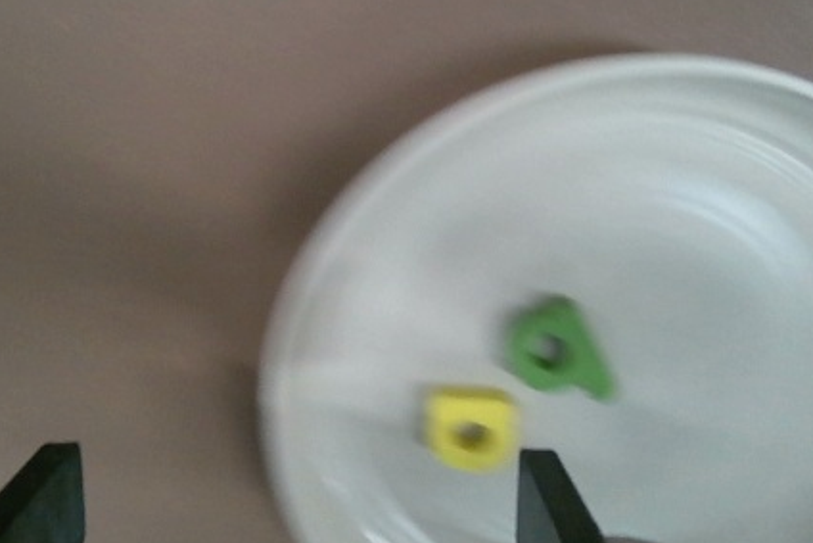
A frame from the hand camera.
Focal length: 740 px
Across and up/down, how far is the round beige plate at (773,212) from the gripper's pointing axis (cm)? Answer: 12.6 centimetres to the right, then 5.0 centimetres up
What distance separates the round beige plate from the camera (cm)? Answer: 20.3 centimetres
